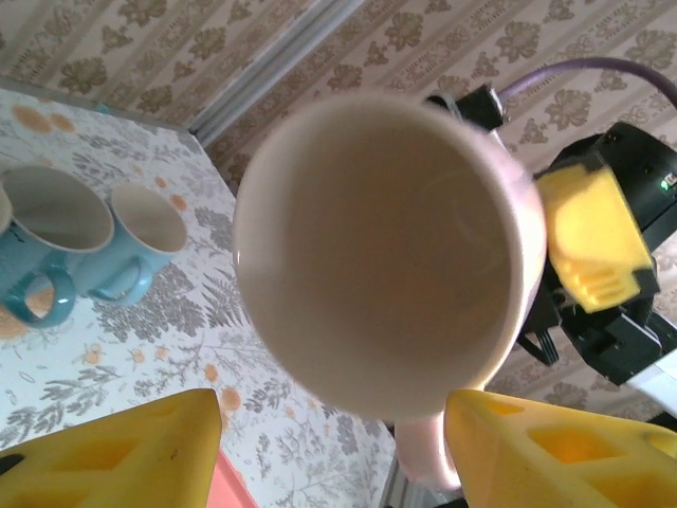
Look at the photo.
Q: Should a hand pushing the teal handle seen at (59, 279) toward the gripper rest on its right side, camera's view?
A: No.
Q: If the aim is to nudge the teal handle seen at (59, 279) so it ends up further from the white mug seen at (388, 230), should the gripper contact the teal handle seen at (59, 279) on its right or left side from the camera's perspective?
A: Right.
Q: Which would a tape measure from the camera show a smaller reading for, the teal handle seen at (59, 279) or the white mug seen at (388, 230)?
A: The white mug.
